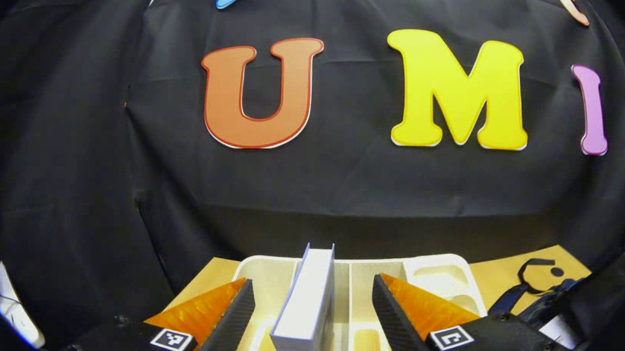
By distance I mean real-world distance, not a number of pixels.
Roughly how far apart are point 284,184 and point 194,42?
48.4 centimetres

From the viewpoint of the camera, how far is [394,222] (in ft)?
1.663

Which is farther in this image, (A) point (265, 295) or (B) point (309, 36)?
(B) point (309, 36)

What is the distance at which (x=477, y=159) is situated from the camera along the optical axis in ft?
1.477

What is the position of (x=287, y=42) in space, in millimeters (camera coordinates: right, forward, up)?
(-59, 460, 335)

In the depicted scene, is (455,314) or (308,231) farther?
(308,231)

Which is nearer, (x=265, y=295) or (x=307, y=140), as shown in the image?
(x=265, y=295)

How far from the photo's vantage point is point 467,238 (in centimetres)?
49.3

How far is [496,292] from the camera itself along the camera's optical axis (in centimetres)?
37.5

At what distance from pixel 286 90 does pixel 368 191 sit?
0.989 ft

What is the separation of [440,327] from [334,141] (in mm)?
447

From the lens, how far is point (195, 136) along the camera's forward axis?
52.8 cm

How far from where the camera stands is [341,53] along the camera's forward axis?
44.8cm

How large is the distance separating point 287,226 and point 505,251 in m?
0.608

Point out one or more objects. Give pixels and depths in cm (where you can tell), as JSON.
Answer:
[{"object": "cream bookshelf", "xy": [442, 278], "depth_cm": 28.9}, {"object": "white book", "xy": [307, 324]}]

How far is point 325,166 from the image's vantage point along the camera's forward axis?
1.651ft

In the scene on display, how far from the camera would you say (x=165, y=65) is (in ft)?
1.630

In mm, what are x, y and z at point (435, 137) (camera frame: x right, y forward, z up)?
(258, 456, 92)
